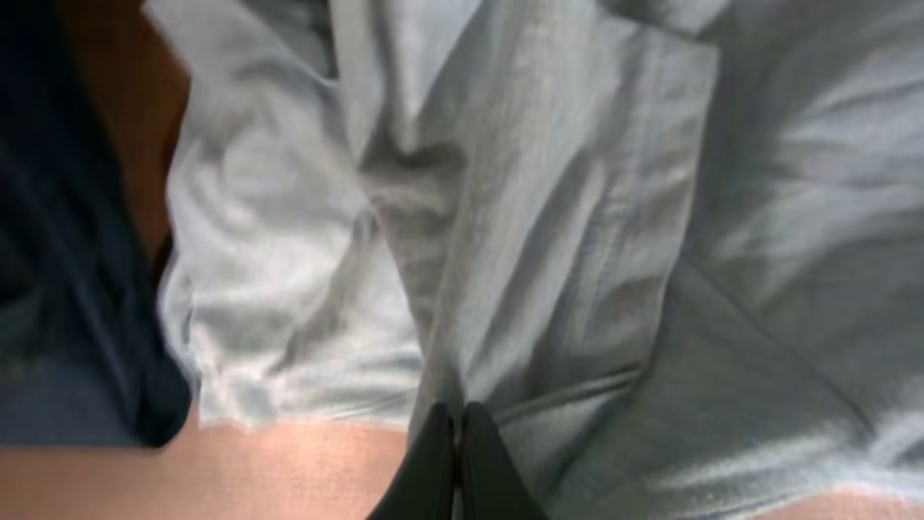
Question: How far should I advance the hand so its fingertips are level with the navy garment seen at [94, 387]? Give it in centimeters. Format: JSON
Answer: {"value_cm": 8.2}

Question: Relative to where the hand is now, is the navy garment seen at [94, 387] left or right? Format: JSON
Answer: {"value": "left"}

